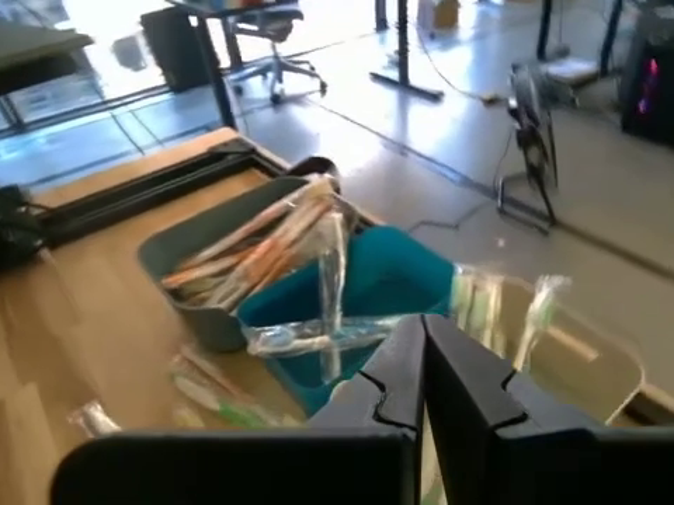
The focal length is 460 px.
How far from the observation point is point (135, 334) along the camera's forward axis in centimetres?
49.1

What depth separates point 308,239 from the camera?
0.49m

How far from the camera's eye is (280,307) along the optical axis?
1.445ft

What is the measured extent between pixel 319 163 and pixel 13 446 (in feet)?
1.52

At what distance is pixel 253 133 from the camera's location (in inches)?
113.66

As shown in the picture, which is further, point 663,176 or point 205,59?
point 205,59

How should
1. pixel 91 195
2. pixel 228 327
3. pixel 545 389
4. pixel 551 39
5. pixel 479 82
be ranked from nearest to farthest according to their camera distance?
pixel 545 389 < pixel 228 327 < pixel 91 195 < pixel 479 82 < pixel 551 39

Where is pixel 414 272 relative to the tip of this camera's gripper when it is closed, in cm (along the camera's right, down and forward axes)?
(6.1, 0.3, 36.7)

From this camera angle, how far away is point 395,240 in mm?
475

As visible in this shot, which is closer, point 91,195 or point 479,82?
point 91,195

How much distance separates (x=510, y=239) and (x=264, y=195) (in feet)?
5.04

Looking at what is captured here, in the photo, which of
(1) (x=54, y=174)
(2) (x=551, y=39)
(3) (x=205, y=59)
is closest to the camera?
(3) (x=205, y=59)

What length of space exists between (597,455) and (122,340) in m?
0.52

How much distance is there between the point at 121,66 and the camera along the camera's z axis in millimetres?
3363

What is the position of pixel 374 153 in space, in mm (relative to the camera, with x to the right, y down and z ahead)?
(212, -549, 2520)

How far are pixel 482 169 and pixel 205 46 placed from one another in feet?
4.98

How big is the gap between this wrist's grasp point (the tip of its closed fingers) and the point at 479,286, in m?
0.27

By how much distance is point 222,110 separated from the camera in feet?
8.49

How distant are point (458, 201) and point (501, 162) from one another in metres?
0.43

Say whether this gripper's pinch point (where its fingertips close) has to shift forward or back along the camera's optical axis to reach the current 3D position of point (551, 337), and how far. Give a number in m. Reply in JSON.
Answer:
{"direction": "forward", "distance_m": 0.253}

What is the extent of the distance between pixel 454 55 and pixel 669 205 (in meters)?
2.31

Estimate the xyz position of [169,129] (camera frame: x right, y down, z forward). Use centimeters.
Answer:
(-106.0, -78.4, 302.2)

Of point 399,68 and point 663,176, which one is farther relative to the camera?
point 399,68

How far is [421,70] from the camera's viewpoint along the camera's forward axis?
11.424ft

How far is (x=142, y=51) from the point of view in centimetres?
335.4

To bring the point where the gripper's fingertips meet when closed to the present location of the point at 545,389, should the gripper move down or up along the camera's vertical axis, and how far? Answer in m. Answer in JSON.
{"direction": "down", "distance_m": 0.101}

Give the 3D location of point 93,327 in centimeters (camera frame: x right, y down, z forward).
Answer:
(-25.5, 7.9, 50.8)
